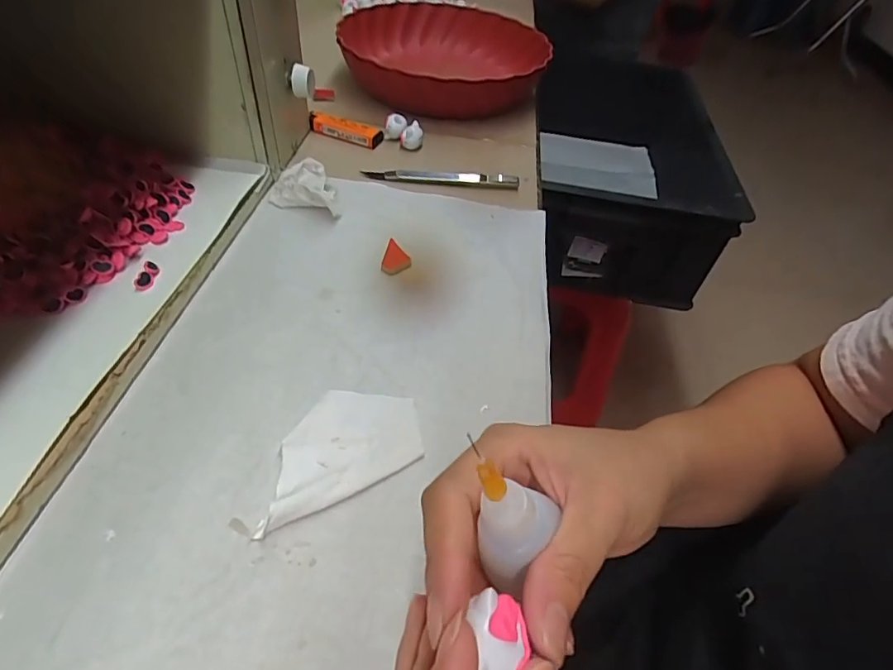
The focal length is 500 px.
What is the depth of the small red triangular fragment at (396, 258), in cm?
38.2
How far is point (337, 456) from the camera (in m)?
0.269
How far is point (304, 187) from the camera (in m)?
0.411
